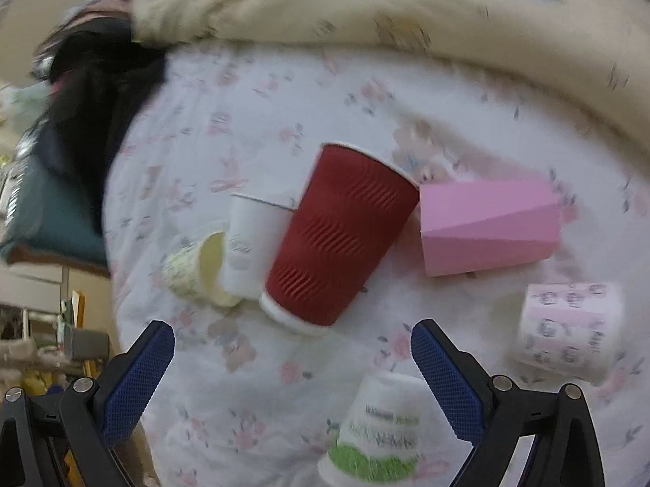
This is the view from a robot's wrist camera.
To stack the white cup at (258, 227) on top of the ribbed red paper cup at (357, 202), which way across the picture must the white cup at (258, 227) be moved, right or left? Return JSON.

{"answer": "right"}

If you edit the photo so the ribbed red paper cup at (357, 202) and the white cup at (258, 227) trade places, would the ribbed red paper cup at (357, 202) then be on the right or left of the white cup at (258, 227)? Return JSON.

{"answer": "left"}

